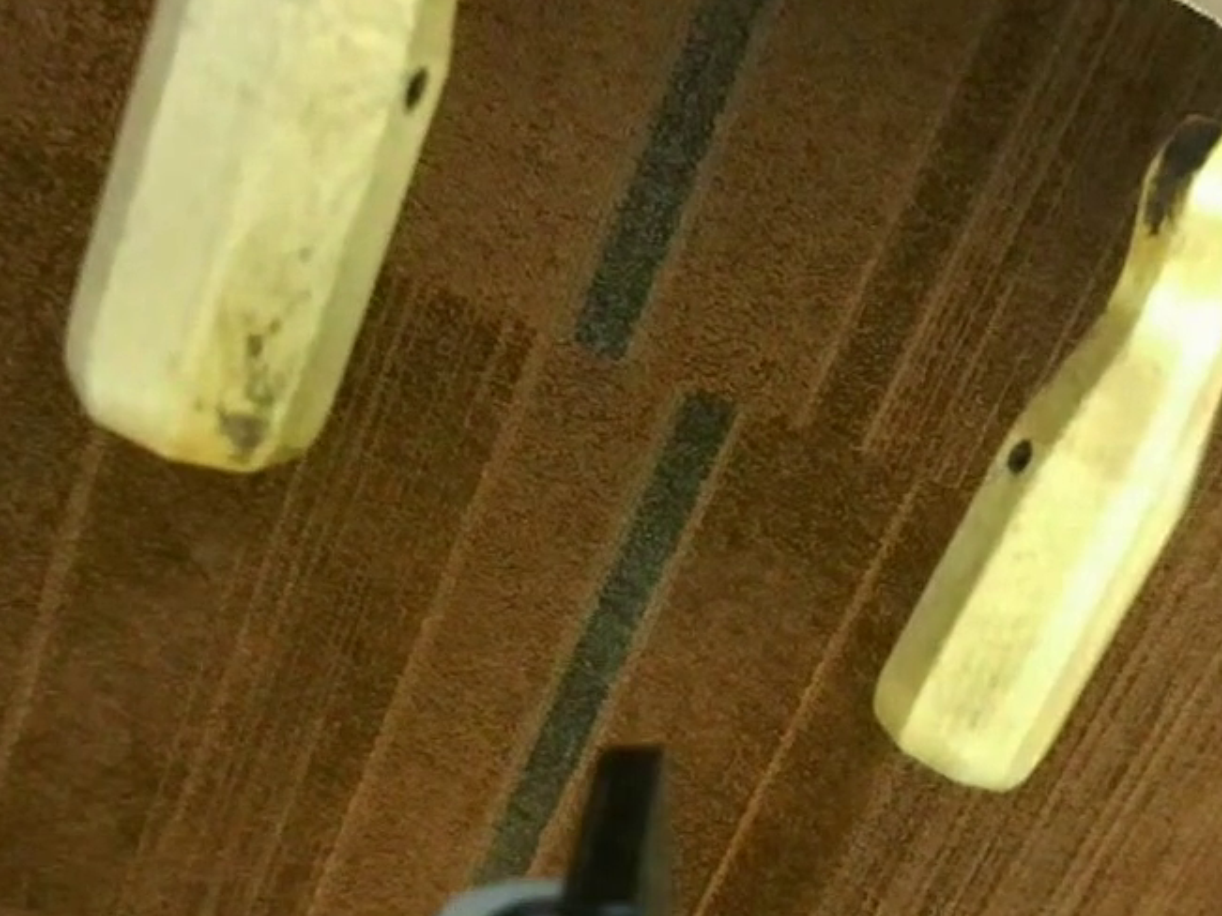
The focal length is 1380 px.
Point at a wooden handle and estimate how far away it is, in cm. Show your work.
Position in the image: (1084, 492)
Endpoints: (1025, 413), (1186, 501)
Span in pixels = sqrt((1186 - 1025)**2 + (501 - 413)**2) = 183 px
Real span ~ 3.3 cm
Depth = focal length * real span / span in pixels = 1380 * 3.3 / 183 = 24.9 cm
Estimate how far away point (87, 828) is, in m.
1.045
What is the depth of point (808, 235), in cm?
103.8
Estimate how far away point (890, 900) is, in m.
1.272
